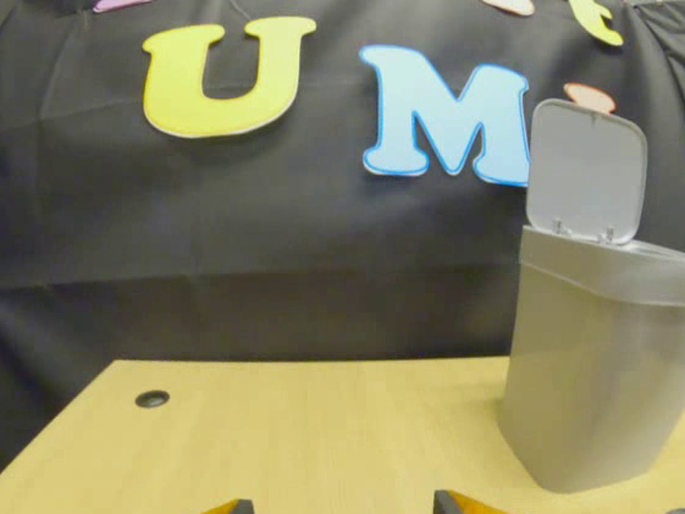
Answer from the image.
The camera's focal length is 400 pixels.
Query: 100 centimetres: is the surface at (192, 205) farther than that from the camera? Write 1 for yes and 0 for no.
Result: 0
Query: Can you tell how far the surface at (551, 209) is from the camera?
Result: 46.0 centimetres.
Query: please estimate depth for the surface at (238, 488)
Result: 34.4 centimetres.
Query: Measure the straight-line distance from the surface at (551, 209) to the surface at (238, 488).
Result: 54.5 centimetres.
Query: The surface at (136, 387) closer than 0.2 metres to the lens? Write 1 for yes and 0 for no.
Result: 0
